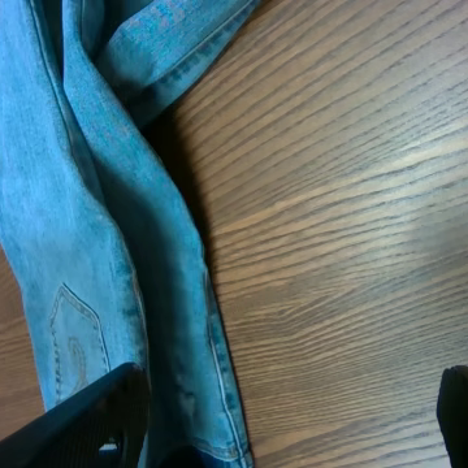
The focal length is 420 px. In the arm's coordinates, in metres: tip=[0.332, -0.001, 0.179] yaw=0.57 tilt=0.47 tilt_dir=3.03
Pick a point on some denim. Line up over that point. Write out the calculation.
Denim: pixel (98, 59)
Going straight down, the gripper lands at: (403, 250)
Offset right in the picture ≈ -0.189 m
Offset up in the picture ≈ 0.121 m
Picture right, in the arm's axes = (cos(yaw), sin(yaw)) = (cos(0.57), sin(0.57)) = (0.842, 0.540)
Picture up, in the arm's axes = (-sin(yaw), cos(yaw)) = (-0.540, 0.842)
Move = offset right × picture right + offset up × picture up = -0.189 × (0.842, 0.540) + 0.121 × (-0.540, 0.842) = (-0.224, 0.000) m
Goal = tip + move = (0.332, -0.001) + (-0.224, 0.000) = (0.108, -0.001) m
Length of the move = √((-0.224)² + 0.000²) = 0.224 m
Lined up already (within 0.02 m)? 0.224 ≥ 0.02, so no
